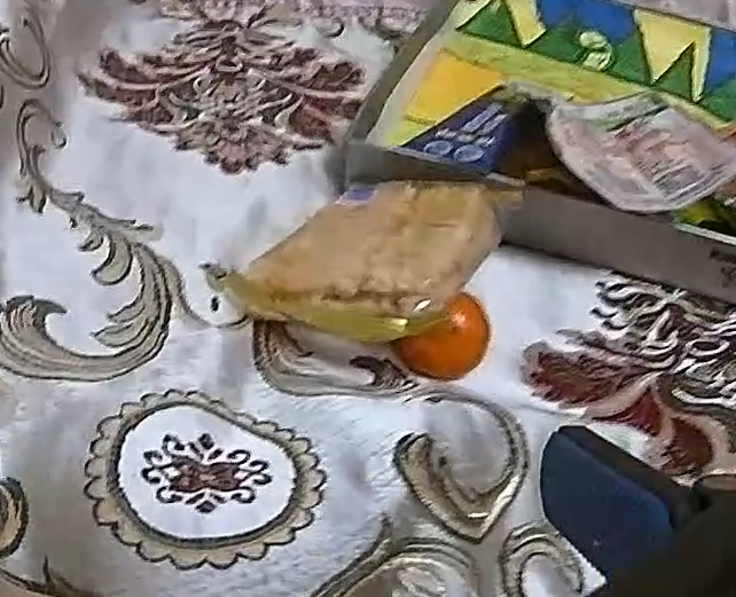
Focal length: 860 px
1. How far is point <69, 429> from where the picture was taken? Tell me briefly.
Point <69, 429> sits 23.0 cm from the camera.
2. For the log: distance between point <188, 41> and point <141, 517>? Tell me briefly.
The distance separating point <188, 41> and point <141, 517> is roughly 37.4 cm.
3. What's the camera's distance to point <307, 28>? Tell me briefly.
The range from the camera to point <307, 28> is 54.5 cm.
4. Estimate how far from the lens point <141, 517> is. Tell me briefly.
Along the camera's viewing axis, point <141, 517> is 19.9 cm out.
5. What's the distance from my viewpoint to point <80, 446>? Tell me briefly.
Point <80, 446> appears at a camera distance of 22.4 cm.
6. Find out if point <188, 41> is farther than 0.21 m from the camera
yes
